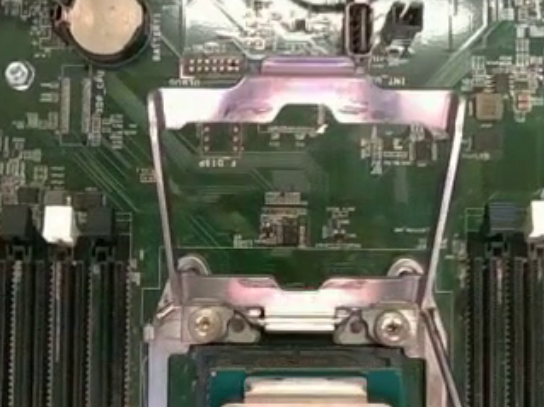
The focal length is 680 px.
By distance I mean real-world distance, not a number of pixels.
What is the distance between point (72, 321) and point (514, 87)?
129 millimetres

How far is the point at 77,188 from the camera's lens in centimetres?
17.7

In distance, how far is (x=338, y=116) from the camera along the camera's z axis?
17.4 centimetres

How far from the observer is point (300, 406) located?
15.8cm

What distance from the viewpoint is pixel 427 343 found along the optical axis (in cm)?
17.1

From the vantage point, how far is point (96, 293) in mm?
173

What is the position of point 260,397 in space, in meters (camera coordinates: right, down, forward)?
(-0.003, 0.046, 0.159)

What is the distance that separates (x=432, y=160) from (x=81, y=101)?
9.3cm

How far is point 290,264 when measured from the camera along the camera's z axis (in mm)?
175

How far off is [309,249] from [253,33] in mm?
59

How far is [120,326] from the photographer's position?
17.3 centimetres

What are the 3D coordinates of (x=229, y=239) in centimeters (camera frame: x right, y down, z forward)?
(-1.1, 0.9, 17.6)

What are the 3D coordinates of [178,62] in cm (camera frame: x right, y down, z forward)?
(-2.5, -3.7, 17.9)

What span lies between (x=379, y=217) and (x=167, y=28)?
7.5cm

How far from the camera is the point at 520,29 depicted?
0.178 m

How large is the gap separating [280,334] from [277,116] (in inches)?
2.21

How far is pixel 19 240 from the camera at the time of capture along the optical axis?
16.6 centimetres

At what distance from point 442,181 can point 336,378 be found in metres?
0.057
